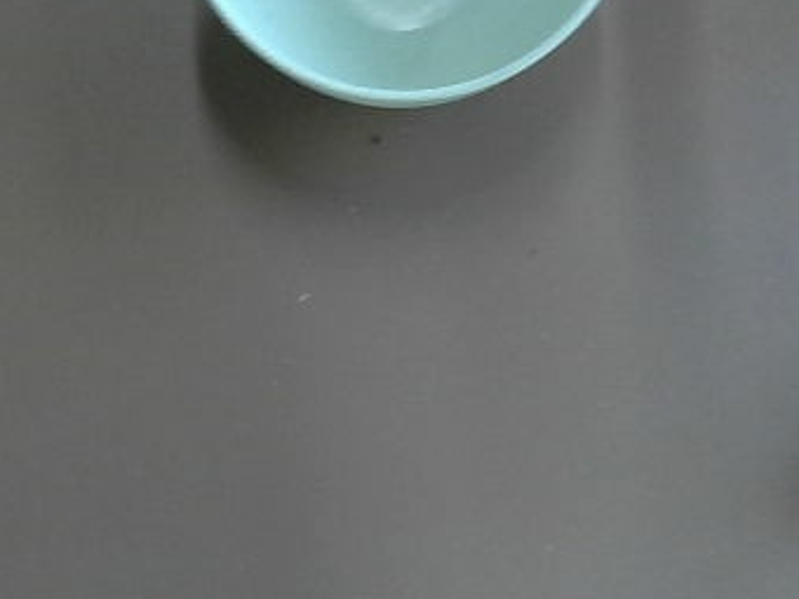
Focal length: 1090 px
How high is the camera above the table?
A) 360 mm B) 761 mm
A
